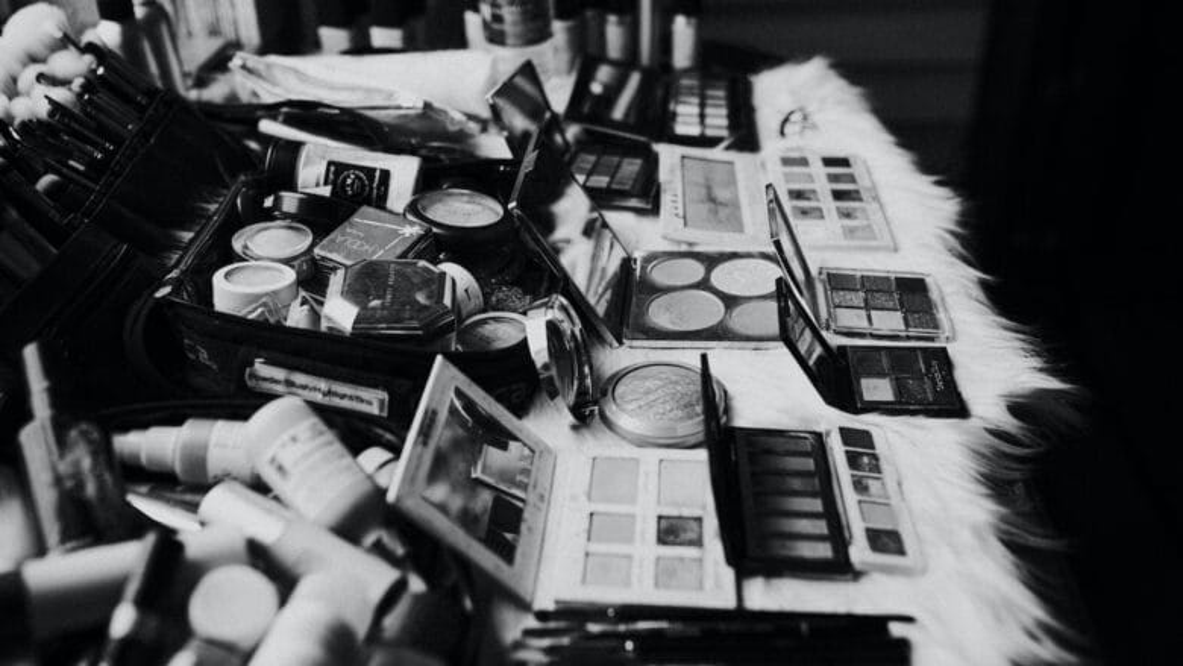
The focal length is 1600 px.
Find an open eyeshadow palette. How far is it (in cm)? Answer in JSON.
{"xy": [589, 499], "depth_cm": 82.3}
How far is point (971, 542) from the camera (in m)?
0.801
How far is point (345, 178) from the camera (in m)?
1.012
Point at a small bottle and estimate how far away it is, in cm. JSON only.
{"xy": [190, 451], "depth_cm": 79.4}
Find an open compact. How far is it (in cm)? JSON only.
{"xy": [860, 292], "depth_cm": 98.0}
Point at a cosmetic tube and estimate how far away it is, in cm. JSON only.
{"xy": [301, 543], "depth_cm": 72.7}
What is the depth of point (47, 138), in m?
0.935
